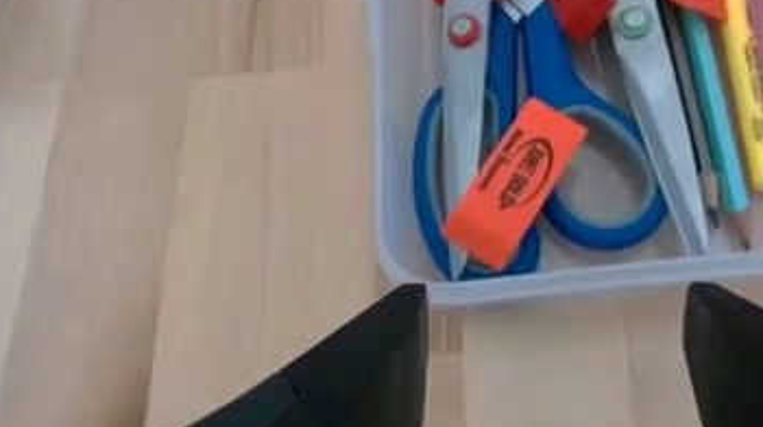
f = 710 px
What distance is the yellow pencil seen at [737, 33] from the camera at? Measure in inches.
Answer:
That's 9 in.
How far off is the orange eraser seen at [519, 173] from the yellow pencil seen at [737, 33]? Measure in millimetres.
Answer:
That's roughly 88 mm.
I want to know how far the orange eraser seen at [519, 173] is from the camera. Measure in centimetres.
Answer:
It's about 20 cm away.
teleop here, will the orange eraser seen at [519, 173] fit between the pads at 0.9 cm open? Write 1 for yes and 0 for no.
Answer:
0
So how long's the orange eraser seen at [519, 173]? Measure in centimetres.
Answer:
It's 5 cm long.
